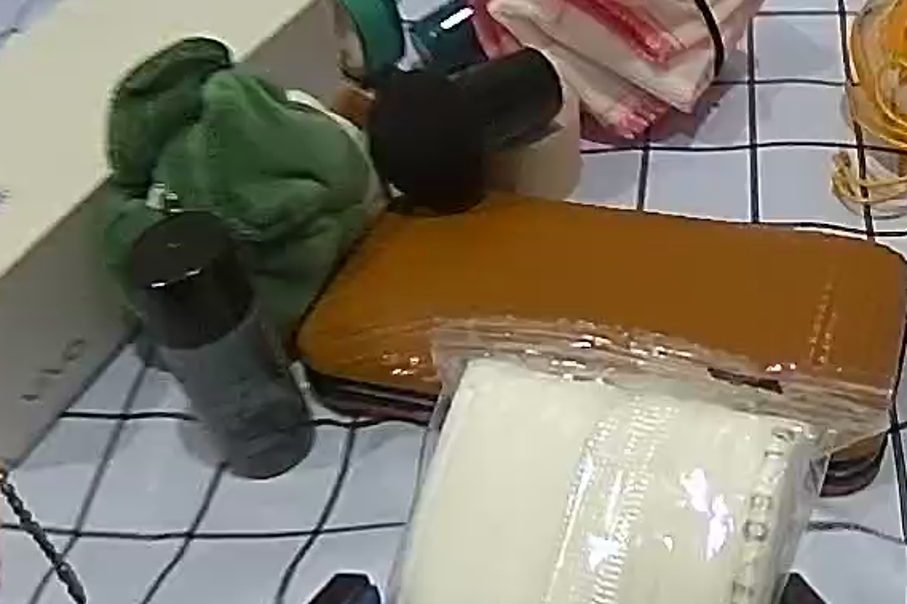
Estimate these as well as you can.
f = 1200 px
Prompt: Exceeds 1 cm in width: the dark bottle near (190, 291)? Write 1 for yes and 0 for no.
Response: 1

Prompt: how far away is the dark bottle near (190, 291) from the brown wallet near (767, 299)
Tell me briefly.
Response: ~14.3 cm

